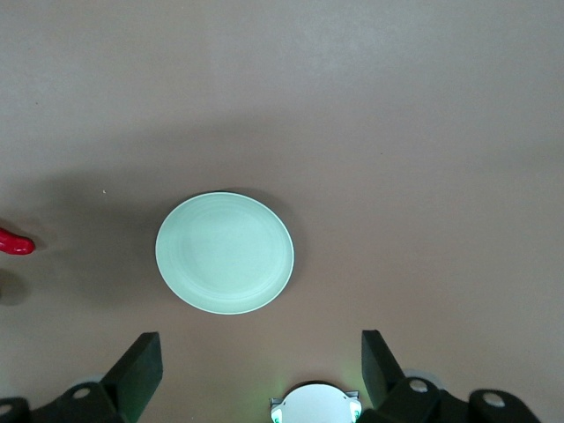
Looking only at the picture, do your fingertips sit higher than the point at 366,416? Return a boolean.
true
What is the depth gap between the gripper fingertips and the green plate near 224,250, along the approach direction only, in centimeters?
about 40.4 centimeters
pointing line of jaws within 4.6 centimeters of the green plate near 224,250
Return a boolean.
false
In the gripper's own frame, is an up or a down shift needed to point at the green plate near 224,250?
down
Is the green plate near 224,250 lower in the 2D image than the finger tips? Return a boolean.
false
